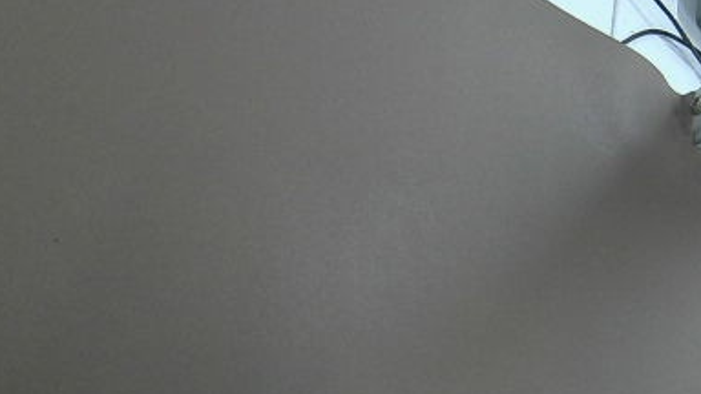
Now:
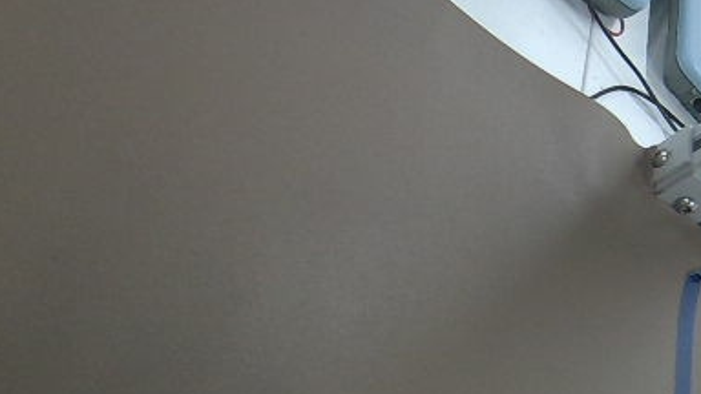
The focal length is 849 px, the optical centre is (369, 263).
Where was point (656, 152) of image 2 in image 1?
[694, 98]
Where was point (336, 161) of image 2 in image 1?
[355, 123]
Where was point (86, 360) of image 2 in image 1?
[95, 349]
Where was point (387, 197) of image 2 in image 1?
[411, 160]
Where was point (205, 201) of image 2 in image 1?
[215, 172]
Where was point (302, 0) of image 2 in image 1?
out of view
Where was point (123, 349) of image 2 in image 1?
[133, 335]
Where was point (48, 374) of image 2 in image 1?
[54, 366]
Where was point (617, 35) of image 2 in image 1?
out of view
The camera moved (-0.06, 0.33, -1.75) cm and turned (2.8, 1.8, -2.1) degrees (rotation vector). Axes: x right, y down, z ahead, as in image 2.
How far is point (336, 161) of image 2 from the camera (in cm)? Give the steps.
Same point in image 1: (355, 123)
Lens distortion: small
Corrected for the turn = (355, 123) rotated by (-2.8, -1.8, 2.1) degrees = (333, 164)
Parallax in x = 333 - 336 = -3 px, too small to triangulate
Depth ≈ 30.3 cm
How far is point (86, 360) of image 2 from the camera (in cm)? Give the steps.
Same point in image 1: (95, 349)
Lens distortion: small
Corrected for the turn = (95, 349) rotated by (-2.8, -1.8, 2.1) degrees = (60, 382)
Parallax in x = 60 - 86 = -26 px
Pixels from centre = 60 - 369 = -309 px
Depth = (focal length * move right - pixels from centre * move ahead) / parallax = (849 * (-0.06) - (-309) * (-1.75)) / (-26) = (-50.94 - 540.75) / (-26) = -591.69 / (-26) = 22.8 cm
